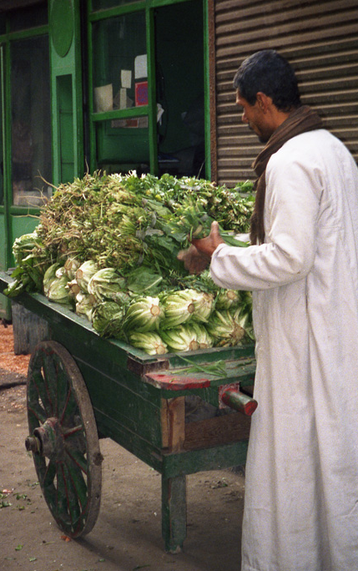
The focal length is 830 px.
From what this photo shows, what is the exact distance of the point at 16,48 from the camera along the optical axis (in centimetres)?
888

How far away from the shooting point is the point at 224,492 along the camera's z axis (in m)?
4.49

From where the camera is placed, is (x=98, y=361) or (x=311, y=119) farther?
(x=98, y=361)

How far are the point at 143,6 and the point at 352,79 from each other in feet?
8.10

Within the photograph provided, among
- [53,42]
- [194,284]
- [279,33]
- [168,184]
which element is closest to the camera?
[194,284]

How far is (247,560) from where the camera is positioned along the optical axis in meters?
3.11

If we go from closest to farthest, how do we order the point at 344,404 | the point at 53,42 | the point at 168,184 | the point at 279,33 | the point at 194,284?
the point at 344,404, the point at 194,284, the point at 168,184, the point at 279,33, the point at 53,42

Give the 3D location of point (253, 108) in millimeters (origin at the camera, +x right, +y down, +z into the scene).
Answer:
(279, -667, 3102)

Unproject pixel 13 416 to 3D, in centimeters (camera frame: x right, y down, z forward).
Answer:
(-123, 98, 616)

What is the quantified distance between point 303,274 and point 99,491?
4.70 feet

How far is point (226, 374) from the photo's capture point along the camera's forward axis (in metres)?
3.02

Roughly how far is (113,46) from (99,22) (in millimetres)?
300

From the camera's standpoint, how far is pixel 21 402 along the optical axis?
21.1 ft

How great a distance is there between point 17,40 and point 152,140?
2822mm

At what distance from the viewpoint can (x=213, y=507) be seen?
14.1ft

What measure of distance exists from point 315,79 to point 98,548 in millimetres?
3117

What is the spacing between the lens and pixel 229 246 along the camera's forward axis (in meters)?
3.08

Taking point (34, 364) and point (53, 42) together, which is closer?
point (34, 364)

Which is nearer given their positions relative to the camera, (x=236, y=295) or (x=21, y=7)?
(x=236, y=295)

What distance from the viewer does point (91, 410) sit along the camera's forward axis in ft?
12.0

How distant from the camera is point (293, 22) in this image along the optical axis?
17.5 ft

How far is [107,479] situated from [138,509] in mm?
535

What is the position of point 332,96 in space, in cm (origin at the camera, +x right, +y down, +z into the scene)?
(95, -117, 509)
